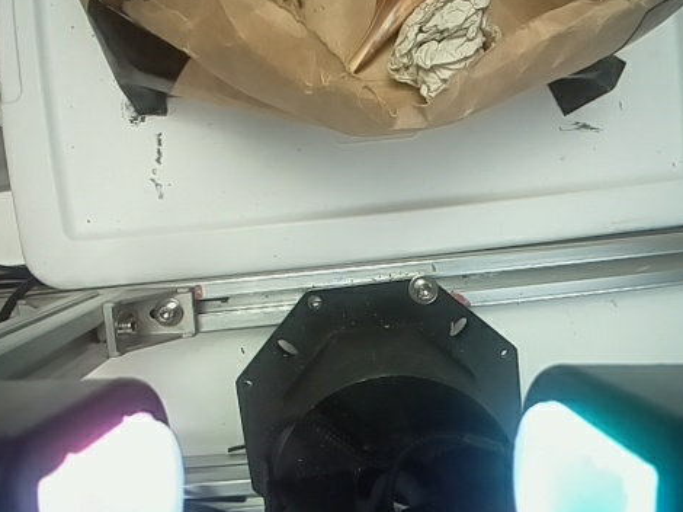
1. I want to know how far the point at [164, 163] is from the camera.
About 26.0 cm
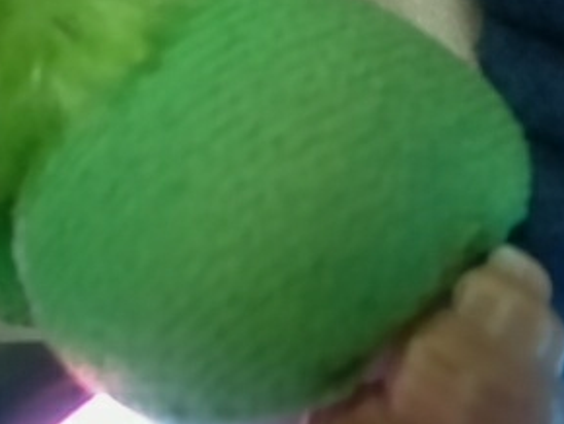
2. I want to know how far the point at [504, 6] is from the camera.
About 5.9 cm
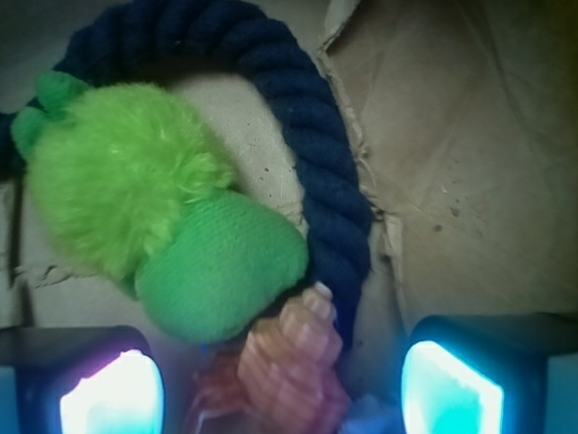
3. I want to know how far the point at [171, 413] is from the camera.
About 8.4 cm
